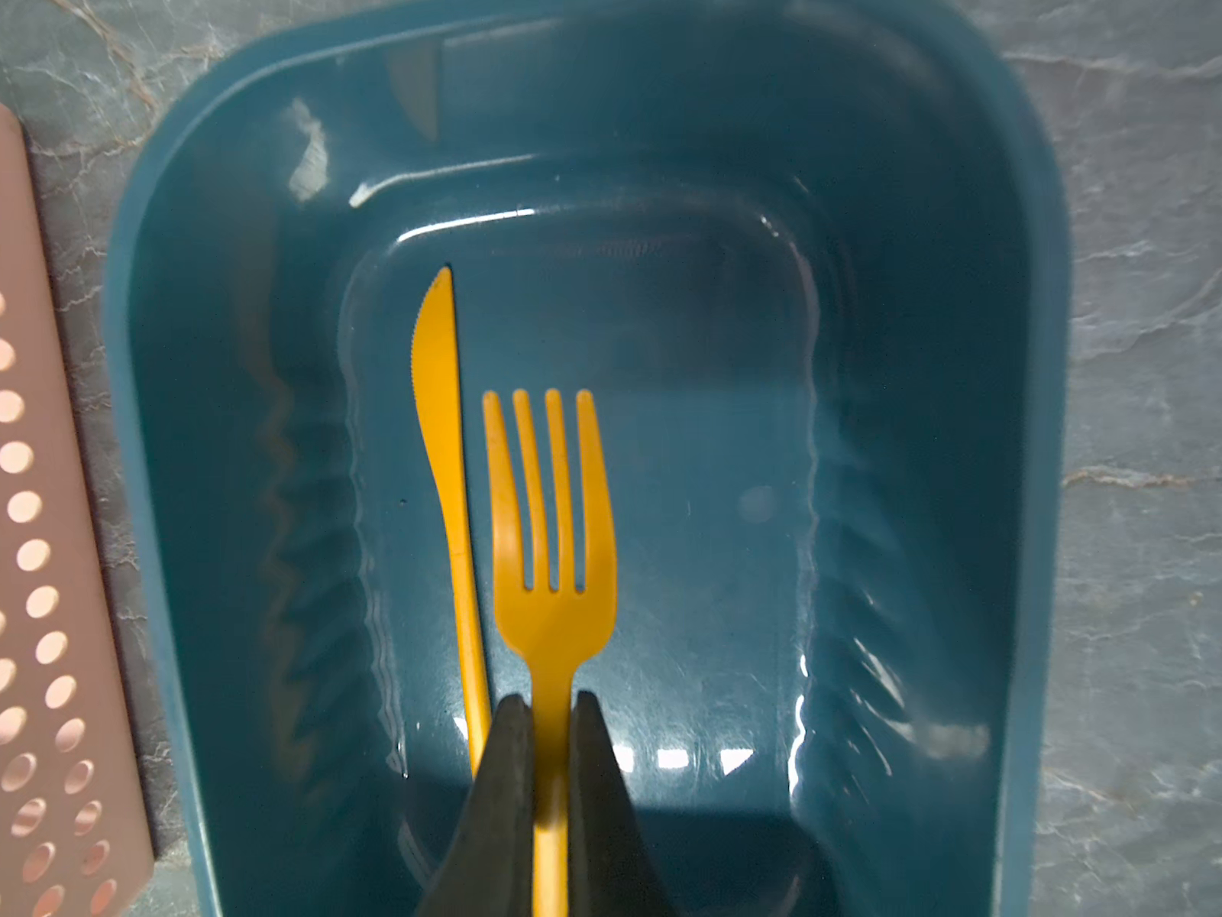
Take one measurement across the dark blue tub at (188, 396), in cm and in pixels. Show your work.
Actual span ≈ 16.3 cm
Edges: (124, 458), (1061, 458)
Span in the image = 1061 − 124 = 937 px
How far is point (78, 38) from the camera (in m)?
0.158
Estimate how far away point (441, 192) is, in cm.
13.9
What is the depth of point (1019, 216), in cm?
7.4
